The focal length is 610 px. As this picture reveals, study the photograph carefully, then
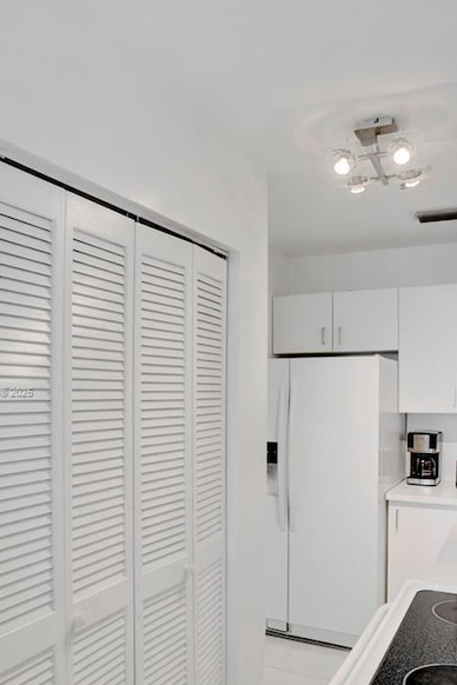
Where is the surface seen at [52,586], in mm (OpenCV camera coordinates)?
(-455, 636, 1568)

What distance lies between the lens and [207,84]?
207 centimetres

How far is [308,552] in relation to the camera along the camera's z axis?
346 centimetres

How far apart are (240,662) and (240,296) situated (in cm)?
149

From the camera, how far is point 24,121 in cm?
151

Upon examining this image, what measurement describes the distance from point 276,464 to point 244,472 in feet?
3.86

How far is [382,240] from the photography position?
3.98m

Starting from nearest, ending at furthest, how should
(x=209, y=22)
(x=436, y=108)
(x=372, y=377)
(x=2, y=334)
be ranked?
1. (x=2, y=334)
2. (x=209, y=22)
3. (x=436, y=108)
4. (x=372, y=377)

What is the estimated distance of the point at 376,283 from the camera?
13.8 ft

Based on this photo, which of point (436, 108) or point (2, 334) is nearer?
point (2, 334)

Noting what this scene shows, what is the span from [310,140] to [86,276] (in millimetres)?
1187

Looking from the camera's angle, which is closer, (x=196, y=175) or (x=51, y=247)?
(x=51, y=247)

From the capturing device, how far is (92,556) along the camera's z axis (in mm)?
1721

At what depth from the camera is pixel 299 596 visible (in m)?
3.47

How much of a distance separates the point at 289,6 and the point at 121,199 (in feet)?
2.23

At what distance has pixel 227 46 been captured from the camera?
1866mm

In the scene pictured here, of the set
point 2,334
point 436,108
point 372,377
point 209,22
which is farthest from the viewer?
point 372,377

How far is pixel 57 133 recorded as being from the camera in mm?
1605

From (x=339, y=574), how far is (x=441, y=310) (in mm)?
1691

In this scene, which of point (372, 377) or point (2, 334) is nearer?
point (2, 334)

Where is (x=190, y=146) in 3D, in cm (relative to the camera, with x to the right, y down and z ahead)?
(-13, -67, 220)

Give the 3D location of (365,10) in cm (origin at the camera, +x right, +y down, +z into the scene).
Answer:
(36, -87, 168)

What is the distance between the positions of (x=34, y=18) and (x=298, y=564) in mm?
2956
